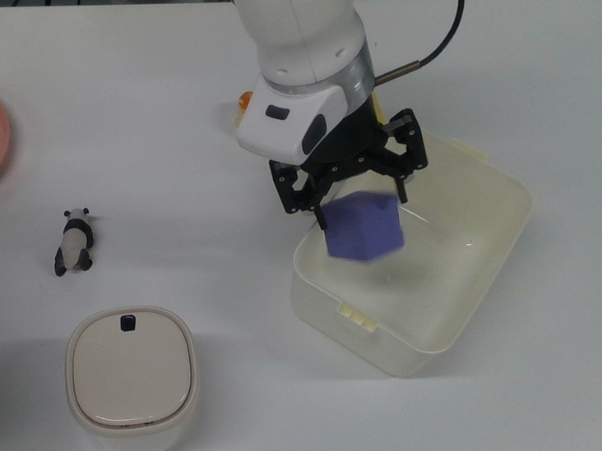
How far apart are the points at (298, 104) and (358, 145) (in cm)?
9.0
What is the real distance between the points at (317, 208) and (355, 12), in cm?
21.7
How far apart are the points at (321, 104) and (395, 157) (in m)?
0.174
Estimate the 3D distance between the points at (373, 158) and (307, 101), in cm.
13.4
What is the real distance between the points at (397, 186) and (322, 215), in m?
0.079
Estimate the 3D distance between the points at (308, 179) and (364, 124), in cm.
11.1
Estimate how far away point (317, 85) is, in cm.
57.5
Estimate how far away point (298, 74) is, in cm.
57.0
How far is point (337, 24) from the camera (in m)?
0.543
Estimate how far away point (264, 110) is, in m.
0.596
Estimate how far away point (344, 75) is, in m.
0.575
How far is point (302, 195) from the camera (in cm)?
73.5
